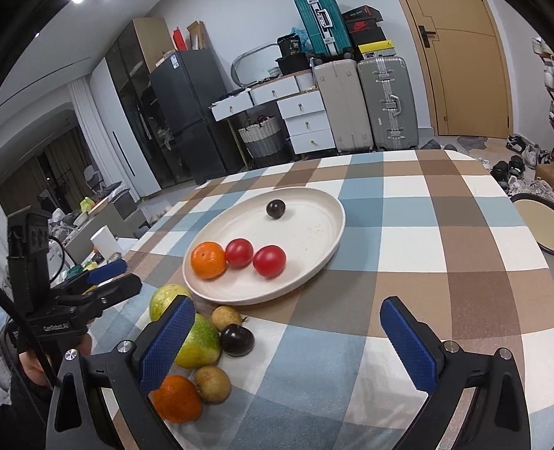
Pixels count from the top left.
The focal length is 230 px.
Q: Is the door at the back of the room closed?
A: Yes, the door is closed.
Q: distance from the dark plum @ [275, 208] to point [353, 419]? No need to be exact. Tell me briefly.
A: The real-world distance between the dark plum @ [275, 208] and point [353, 419] is approximately 26 centimetres.
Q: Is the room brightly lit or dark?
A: The room is brightly lit, and the table is easy to see.
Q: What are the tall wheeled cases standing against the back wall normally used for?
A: Carrying belongings when travelling
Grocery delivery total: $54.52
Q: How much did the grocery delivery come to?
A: $54.52
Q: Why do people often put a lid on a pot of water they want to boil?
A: The lid keeps heat in, so the water boils sooner.
